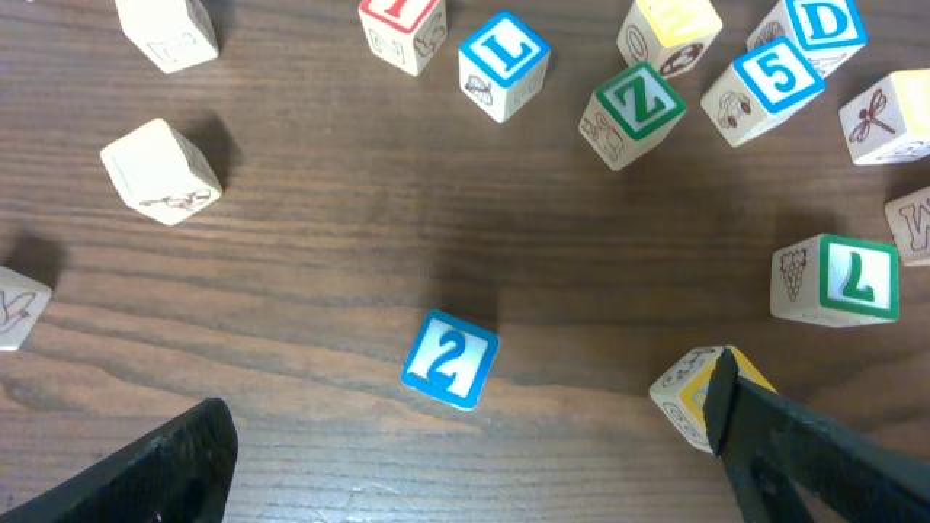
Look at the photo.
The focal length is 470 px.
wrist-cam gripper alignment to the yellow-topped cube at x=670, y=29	right by 3.7in, up by 3.1in
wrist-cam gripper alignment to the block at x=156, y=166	left by 5.0in, up by 1.0in
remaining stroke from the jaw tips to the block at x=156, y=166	4.8in
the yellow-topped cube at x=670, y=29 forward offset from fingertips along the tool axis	6.4in
